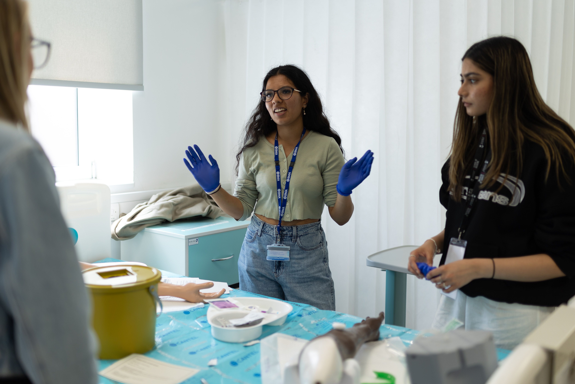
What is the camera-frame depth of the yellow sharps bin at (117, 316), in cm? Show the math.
Opposite edges: (119, 262), (119, 358)
Actual size parallel to the image plane ~ 22.3 cm
Size in pixels = 358 - 262 = 96 px
Focal length ~ 450 px
Depth = focal length * actual size / size in pixels = 450 * 22.3 / 96 = 104.5 cm
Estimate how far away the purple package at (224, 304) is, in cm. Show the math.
Opposite edges: (209, 302), (239, 306)
Actual size parallel to the image plane ~ 9.1 cm
Size in pixels = sqrt((239 - 209)**2 + (306 - 302)**2) = 30 px
Depth = focal length * actual size / size in pixels = 450 * 9.1 / 30 = 136.5 cm
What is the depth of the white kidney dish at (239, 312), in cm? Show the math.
Opposite edges: (207, 310), (292, 309)
Actual size parallel to the image plane ~ 23.7 cm
Size in pixels = sqrt((292 - 207)**2 + (310 - 309)**2) = 85 px
Depth = focal length * actual size / size in pixels = 450 * 23.7 / 85 = 125.5 cm
